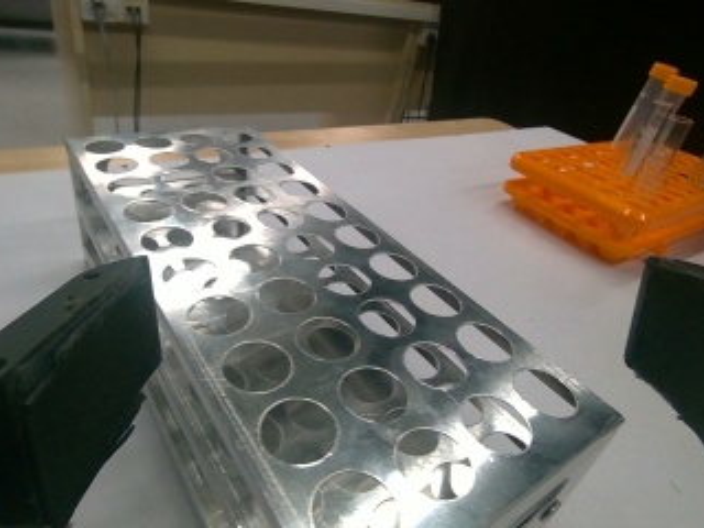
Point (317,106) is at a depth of 71.8in.
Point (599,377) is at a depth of 10.4in.
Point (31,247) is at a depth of 10.7in.
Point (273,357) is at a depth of 5.3in.
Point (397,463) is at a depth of 4.4in.
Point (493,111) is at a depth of 60.8in.
